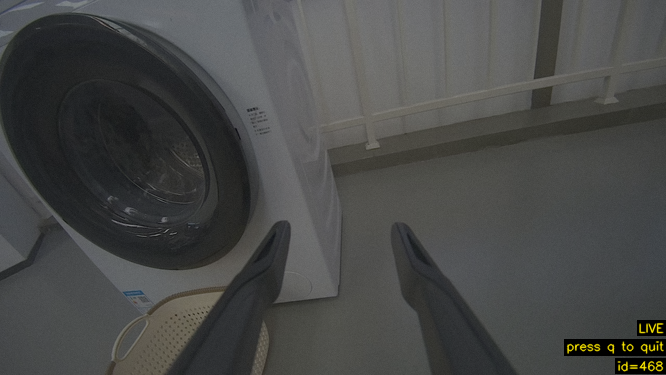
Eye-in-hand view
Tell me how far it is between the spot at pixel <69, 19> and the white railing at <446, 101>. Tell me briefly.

Around 1.238m, point to point.

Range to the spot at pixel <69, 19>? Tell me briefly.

0.322m.

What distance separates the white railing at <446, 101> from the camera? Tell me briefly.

About 1.173m from the camera.

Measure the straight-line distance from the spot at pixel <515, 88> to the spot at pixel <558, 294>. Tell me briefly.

~0.993m

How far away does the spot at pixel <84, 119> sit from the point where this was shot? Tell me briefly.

Roughly 0.472m.

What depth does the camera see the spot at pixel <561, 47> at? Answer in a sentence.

The depth is 1.065m.

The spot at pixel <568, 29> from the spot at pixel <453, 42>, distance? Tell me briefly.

Around 0.484m.

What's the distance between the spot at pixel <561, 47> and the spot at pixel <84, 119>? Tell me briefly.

Close to 1.662m.

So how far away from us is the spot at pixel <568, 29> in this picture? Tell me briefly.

1.029m or so.

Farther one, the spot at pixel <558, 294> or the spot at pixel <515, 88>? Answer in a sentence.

The spot at pixel <515, 88> is deeper.

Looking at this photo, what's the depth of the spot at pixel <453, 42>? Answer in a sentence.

The camera is 1.088m from the spot at pixel <453, 42>.

